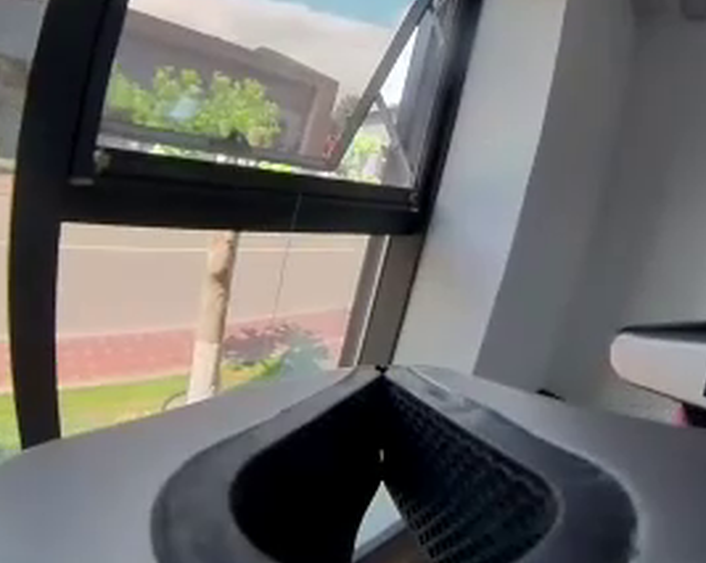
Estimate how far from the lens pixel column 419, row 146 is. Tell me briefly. About 1.1 m.
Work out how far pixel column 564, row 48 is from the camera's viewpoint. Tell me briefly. Roughly 0.8 m from the viewpoint.
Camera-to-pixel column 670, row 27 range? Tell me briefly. It's 1.2 m away.
